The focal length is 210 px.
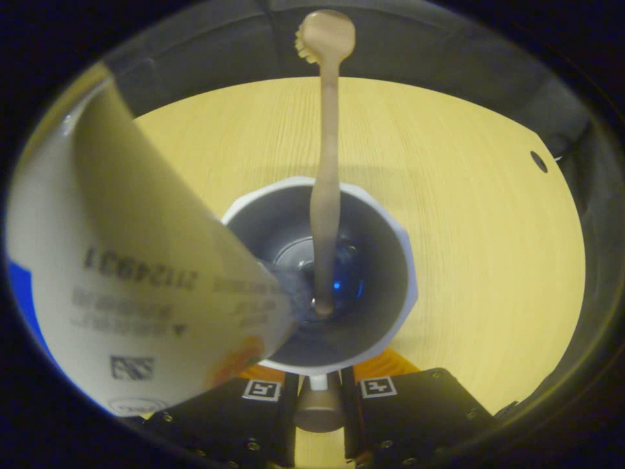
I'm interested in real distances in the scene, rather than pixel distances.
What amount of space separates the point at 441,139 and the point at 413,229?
16.1cm

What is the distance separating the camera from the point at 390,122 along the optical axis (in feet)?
0.72

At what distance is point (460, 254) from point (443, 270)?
2.8cm

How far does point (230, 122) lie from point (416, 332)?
350mm

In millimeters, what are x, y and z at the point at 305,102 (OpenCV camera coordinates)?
(-11, -209, 237)

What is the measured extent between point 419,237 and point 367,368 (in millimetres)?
140

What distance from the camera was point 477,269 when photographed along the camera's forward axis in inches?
6.34

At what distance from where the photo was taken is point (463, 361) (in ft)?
0.43

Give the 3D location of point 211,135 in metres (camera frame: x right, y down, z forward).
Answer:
(-0.135, -0.151, 0.227)

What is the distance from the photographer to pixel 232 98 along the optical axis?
254 millimetres

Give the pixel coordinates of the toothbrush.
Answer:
[327,163]

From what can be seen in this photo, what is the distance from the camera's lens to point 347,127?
0.22m

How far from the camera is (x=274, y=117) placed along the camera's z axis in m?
0.23

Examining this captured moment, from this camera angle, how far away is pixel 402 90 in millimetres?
247

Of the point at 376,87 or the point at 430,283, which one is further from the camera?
the point at 376,87

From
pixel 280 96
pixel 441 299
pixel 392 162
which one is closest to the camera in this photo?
pixel 441 299

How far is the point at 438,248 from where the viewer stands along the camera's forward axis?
0.558 feet

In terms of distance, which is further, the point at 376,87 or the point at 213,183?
the point at 376,87
